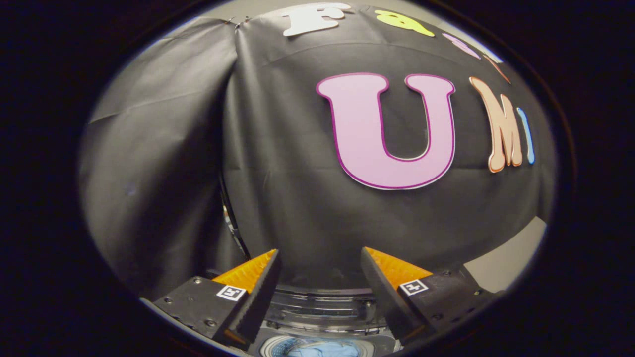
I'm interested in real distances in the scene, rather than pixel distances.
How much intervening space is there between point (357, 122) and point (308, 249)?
328mm

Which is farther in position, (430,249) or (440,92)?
(430,249)

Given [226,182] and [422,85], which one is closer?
[422,85]

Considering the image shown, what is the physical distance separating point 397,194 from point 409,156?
8.9cm

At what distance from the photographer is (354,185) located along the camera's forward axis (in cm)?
31.4

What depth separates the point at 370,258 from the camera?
0.120m

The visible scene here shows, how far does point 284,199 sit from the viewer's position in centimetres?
34.2

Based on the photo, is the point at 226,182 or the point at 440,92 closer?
the point at 440,92

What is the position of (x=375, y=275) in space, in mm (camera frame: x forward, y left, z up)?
(97, -39, -76)

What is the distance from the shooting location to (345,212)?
0.324 m

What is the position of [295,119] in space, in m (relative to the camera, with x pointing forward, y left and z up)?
(0.305, 0.053, 0.154)

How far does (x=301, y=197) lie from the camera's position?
336mm

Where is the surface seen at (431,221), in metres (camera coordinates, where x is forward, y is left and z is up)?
(0.290, -0.240, -0.091)

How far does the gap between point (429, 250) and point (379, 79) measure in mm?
457

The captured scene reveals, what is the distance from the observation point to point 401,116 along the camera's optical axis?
0.264 metres

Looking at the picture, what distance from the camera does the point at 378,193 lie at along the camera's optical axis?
1.006 ft

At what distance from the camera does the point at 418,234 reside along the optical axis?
0.301 m

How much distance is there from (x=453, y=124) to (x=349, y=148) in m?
0.242

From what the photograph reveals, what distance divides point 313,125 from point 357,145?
98mm

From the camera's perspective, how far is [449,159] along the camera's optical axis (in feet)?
0.847

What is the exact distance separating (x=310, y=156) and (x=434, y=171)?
10.12 inches
